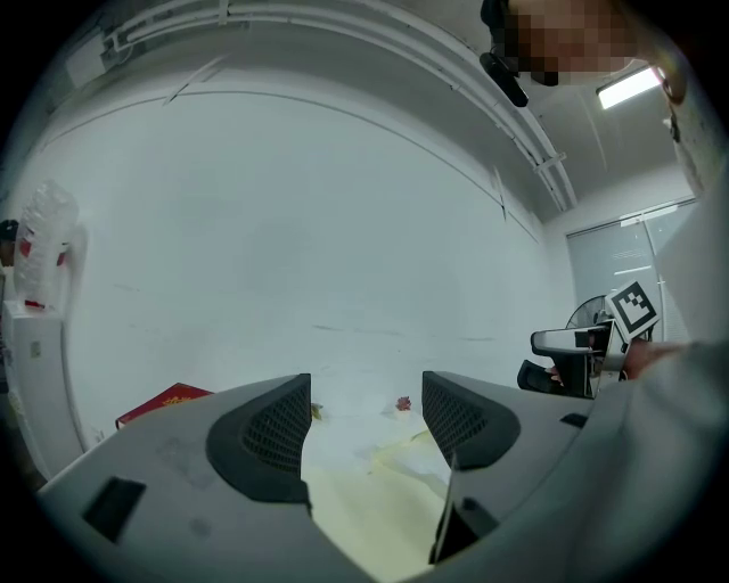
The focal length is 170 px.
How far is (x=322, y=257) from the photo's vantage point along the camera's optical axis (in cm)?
55.2

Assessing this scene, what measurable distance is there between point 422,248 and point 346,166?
476 millimetres

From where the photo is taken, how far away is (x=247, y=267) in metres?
0.459

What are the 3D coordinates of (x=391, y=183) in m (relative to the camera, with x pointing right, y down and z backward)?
(0.110, -0.485, -0.701)

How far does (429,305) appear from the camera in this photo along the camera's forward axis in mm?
693

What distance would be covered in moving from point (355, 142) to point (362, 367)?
3.170ft

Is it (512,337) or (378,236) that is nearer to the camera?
(378,236)

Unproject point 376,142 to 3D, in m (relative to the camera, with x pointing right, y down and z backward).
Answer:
(0.048, -0.749, -0.710)

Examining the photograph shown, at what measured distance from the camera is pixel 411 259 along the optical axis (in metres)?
0.687

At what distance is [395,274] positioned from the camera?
64.9cm

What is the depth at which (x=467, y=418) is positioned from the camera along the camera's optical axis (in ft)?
0.174

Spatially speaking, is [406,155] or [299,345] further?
[406,155]

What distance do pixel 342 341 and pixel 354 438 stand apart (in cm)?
30.0

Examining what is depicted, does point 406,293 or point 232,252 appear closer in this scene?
point 232,252

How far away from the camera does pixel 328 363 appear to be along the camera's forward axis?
1.694ft

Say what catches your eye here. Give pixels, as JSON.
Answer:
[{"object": "folder", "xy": [376, 514]}]

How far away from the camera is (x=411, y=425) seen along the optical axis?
0.489 metres

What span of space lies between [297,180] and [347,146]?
318 mm
